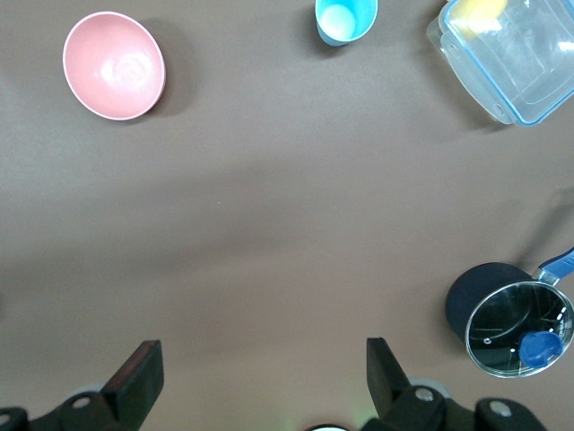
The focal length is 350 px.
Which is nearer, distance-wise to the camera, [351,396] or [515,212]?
[515,212]

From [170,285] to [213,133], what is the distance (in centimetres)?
27.4

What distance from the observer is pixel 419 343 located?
2.093 feet

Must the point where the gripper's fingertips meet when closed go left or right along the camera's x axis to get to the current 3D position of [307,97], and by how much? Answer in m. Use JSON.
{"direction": "right", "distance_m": 0.038}

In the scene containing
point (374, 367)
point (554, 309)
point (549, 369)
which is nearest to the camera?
point (374, 367)

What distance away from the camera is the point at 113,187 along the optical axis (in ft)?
1.838

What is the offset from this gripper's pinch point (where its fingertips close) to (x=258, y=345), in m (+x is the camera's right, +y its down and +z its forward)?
(-0.045, 0.176, 0.473)

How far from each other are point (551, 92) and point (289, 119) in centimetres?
36.6

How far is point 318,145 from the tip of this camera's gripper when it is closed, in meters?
0.421

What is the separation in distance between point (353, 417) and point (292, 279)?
1.057 feet

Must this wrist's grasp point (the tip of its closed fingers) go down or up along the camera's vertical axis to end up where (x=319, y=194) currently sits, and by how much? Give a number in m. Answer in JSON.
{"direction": "up", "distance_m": 0.096}

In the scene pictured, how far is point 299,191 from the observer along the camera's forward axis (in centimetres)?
56.3

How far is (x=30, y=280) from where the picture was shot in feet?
1.971

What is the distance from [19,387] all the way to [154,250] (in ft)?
1.303

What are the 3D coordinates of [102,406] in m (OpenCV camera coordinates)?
(-0.055, 0.056, 0.102)

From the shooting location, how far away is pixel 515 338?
581 mm

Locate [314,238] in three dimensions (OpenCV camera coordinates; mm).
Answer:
(42, 36, 584)

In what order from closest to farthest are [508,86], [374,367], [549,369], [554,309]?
[374,367] < [508,86] < [554,309] < [549,369]

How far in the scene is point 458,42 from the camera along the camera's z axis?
447 mm

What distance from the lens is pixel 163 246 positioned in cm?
58.7

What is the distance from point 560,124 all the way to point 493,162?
0.367 ft

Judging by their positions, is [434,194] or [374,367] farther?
[434,194]

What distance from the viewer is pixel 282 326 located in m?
0.627

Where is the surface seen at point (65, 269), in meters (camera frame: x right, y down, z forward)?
(-0.389, 0.092, 0.596)

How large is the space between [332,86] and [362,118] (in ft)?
0.218

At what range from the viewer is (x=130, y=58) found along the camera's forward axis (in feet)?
1.634

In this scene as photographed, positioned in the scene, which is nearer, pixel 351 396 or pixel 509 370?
pixel 509 370
